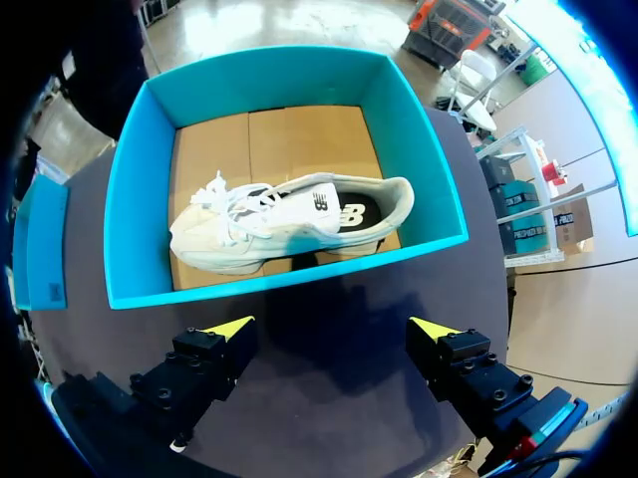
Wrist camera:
- Need to know how much deeper the point at (x=335, y=406) is than the point at (x=229, y=349).
- 19.3cm
- Need to know how much deeper the point at (x=463, y=129) is than the point at (x=190, y=98).
- 22.0cm
- Need to know how much deeper the point at (x=475, y=241) is than the white sneaker at (x=284, y=220).
- 18.1cm
- Need to know how much deeper the point at (x=459, y=300) is than the point at (x=302, y=190).
- 14.2cm
- Find the real distance, not the image one, between the white sneaker at (x=284, y=220) and the point at (x=475, y=241).
- 38.9cm
- If you measured straight from the point at (x=190, y=98) to the point at (x=463, y=129) with a ruler, what would you get?
- 61.9cm
- The point at (x=302, y=190) to the point at (x=335, y=406), how far?
- 32.5cm
